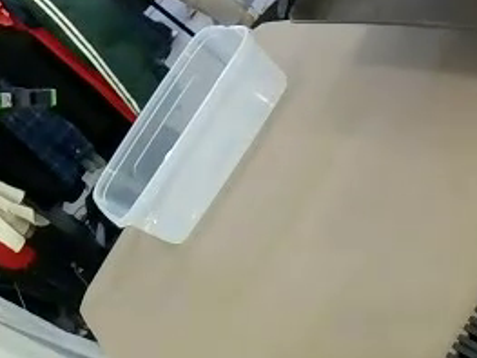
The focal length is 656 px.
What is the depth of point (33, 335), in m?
2.286
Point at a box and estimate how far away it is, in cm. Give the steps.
Location: (191, 131)
Edge pixels: (132, 224), (255, 39)
Size in pixels = √((255 − 132)² + (224 − 39)²) = 222 px
True size ≈ 29.7 cm
Depth = focal length × true size / size in pixels = 656 × 29.7 / 222 = 87.8 cm
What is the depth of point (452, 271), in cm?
51.6
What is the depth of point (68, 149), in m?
2.034
